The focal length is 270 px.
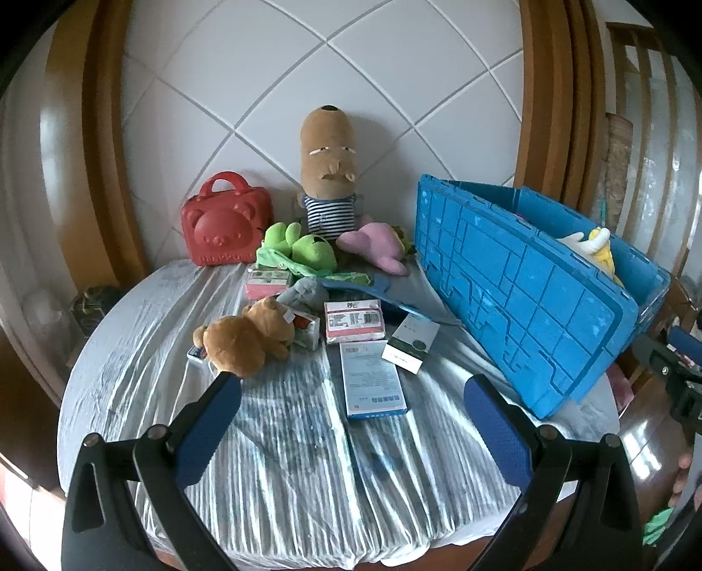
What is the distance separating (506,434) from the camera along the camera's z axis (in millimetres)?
70

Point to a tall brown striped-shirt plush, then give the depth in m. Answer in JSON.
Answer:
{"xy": [327, 176], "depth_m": 0.660}

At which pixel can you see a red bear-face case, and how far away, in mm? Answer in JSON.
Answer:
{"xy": [222, 224], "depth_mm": 718}

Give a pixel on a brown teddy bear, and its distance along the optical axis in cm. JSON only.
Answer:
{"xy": [246, 334], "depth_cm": 45.3}

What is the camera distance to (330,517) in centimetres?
27.6

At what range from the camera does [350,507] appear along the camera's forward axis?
28.9 cm

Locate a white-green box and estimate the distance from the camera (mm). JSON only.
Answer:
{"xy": [410, 343], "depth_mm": 497}

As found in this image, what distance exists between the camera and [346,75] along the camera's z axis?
644 millimetres

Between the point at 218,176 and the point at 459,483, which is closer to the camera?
the point at 459,483

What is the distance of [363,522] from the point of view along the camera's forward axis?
0.885 feet

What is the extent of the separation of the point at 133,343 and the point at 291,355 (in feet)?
1.435

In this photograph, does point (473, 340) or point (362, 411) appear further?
point (473, 340)

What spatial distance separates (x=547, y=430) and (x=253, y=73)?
98.2 cm

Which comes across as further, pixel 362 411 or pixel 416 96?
pixel 416 96

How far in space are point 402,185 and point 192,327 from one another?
797mm

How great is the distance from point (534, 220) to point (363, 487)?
820 millimetres

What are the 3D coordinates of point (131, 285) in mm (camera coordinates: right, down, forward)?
(-858, -42, 803)

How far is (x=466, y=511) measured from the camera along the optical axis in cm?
27.0

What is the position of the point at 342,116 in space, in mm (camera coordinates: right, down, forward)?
(-22, -512, 647)

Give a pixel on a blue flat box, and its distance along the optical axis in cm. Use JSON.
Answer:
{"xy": [373, 382], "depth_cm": 46.0}

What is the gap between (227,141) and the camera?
0.710 metres

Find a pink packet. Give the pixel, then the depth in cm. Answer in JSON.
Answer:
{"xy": [353, 321], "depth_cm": 52.6}

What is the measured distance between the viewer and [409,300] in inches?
27.02
